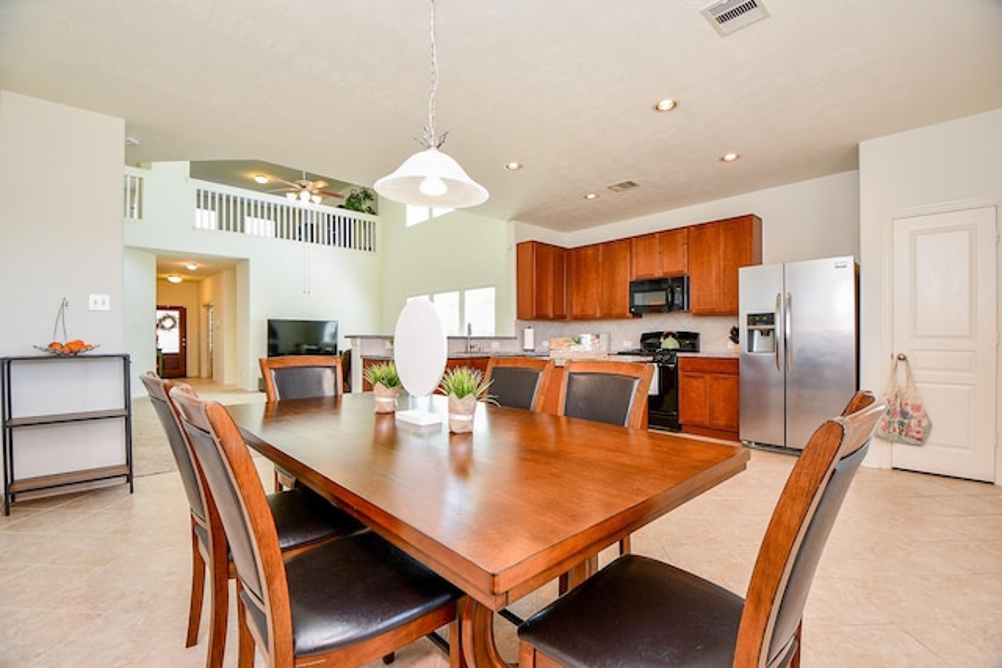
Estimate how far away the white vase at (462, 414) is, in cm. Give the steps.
Edge pixels: (462, 397), (462, 434)
Physical span ~ 12.3 cm
Apparent span = 434 - 397 = 37 px
Focal length ~ 450 px
Distance = focal length * physical span / apparent span = 450 * 12.3 / 37 = 149.6 cm
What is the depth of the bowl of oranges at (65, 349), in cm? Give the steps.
Edge pixels: (34, 348), (97, 345)
Physical span ~ 39.0 cm
Apparent span = sqrt((97 - 34)**2 + (348 - 345)**2) = 63 px
Distance = focal length * physical span / apparent span = 450 * 39.0 / 63 = 278.6 cm
